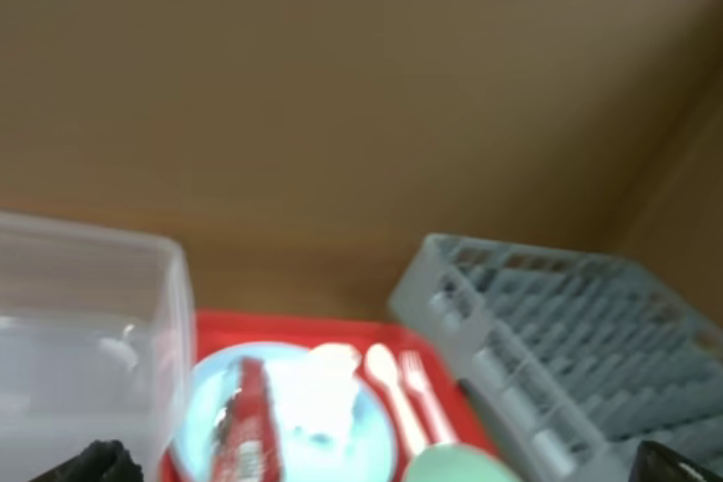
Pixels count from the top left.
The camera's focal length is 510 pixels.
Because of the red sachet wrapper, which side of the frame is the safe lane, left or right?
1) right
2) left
1)
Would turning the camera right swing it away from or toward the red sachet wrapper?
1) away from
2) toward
1)
